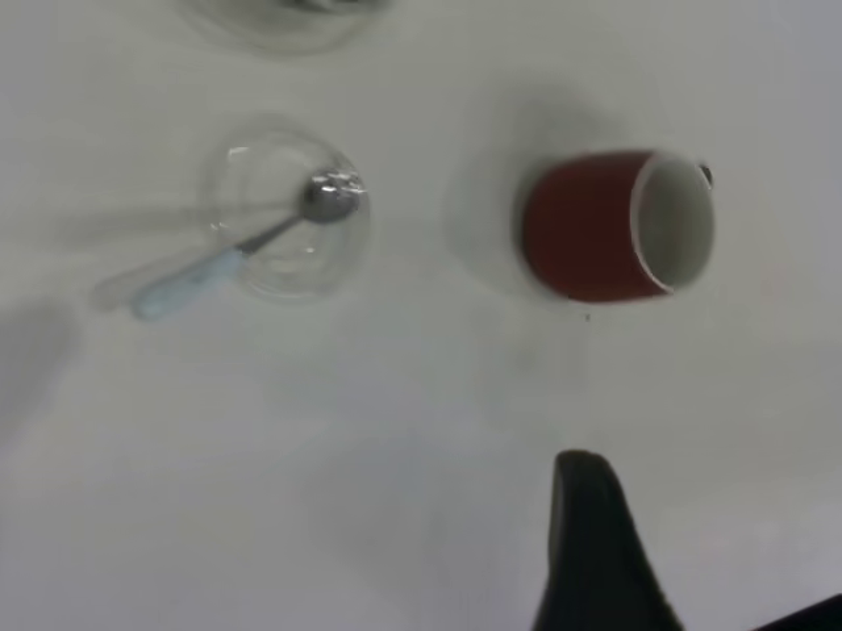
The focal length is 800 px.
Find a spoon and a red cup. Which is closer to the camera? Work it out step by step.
Spoon: pixel (224, 263), depth ≈ 38.9 cm
Red cup: pixel (605, 228), depth ≈ 44.9 cm
Depths: 38.9 < 44.9
Answer: spoon
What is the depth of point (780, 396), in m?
0.698
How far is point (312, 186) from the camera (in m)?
0.416
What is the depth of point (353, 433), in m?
0.435
